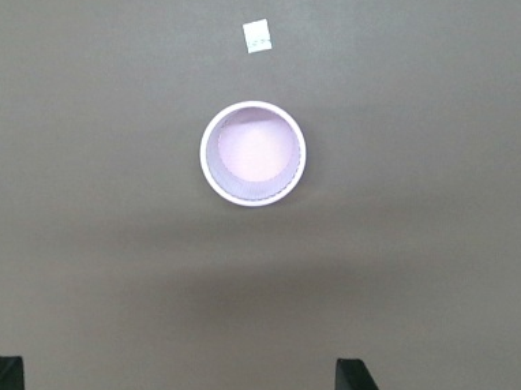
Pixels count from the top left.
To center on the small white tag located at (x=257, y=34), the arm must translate right.
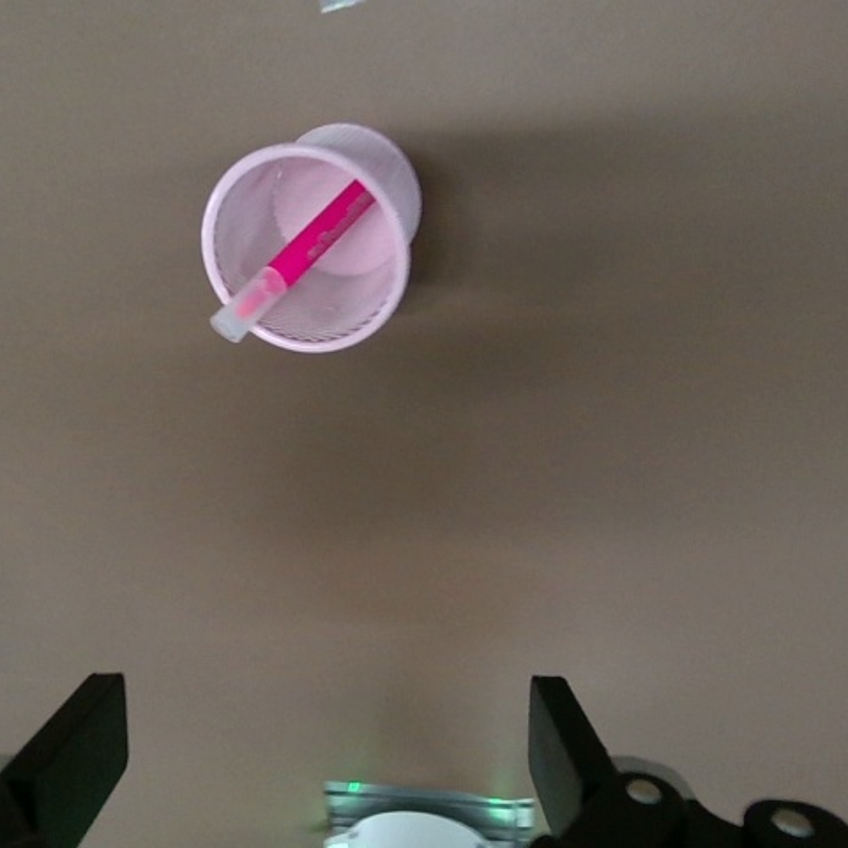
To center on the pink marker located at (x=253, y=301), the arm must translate left.
